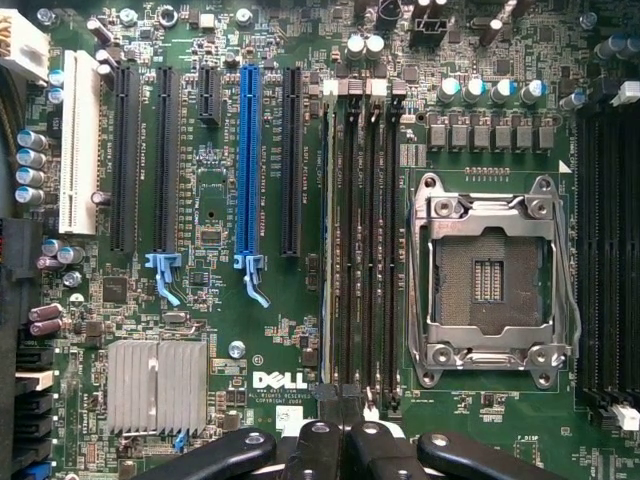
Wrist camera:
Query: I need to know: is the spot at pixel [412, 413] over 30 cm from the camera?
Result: Nope.
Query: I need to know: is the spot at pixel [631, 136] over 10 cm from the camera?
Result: Yep.
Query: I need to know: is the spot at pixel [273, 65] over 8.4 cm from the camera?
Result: Yep.
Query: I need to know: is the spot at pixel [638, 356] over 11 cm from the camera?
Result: Yep.
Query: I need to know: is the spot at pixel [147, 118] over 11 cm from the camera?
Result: Yep.
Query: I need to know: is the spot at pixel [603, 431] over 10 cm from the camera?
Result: Yep.
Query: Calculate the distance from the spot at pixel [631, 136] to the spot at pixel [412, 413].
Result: 17.3 cm.
